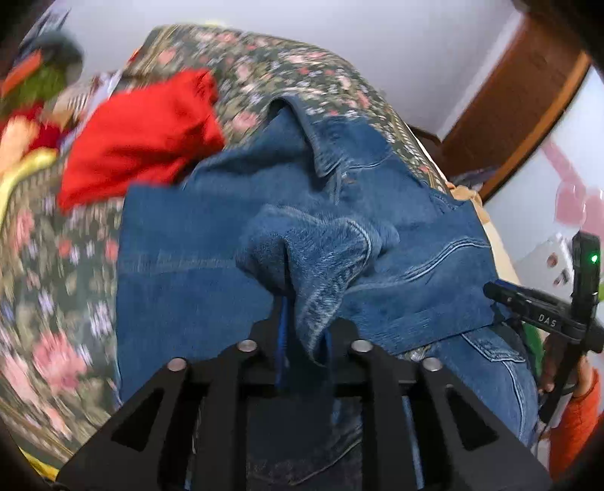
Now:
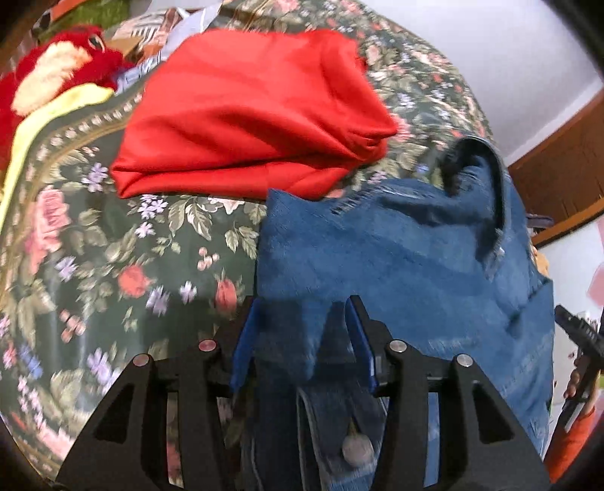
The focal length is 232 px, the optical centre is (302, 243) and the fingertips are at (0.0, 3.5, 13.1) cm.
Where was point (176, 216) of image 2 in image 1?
[89, 217]
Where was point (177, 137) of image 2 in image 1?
[90, 171]
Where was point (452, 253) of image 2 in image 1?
[275, 189]
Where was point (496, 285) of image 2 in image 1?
[355, 207]
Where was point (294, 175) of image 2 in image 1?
[151, 175]
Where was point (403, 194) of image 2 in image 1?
[215, 159]
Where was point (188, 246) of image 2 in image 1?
[94, 231]
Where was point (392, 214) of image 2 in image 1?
[211, 176]
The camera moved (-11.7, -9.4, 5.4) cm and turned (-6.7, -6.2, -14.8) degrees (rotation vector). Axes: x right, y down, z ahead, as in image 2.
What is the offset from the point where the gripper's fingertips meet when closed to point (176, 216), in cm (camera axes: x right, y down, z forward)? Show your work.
Match in image 1: (89, 217)
Lens distortion: too large to triangulate
Estimated depth ≈ 14.4 cm
Right of the camera ≈ -8.8 cm
Down from the camera ≈ -1.8 cm
Offset = (right, down, depth) − fingertips = (-8.8, -1.8, 14.4) − (0.0, 3.5, 13.1) = (-8.8, -5.3, 1.3) cm
Between the fingers? no
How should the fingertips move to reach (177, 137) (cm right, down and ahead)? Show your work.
Match in image 1: (90, 171)
Lens distortion: too large to triangulate
Estimated depth ≈ 13.8 cm
Right of the camera ≈ -9.1 cm
Down from the camera ≈ -7.7 cm
Offset = (right, down, depth) − fingertips = (-9.1, -7.7, 13.8) − (0.0, 3.5, 13.1) = (-9.1, -11.2, 0.7) cm
Between the fingers? no
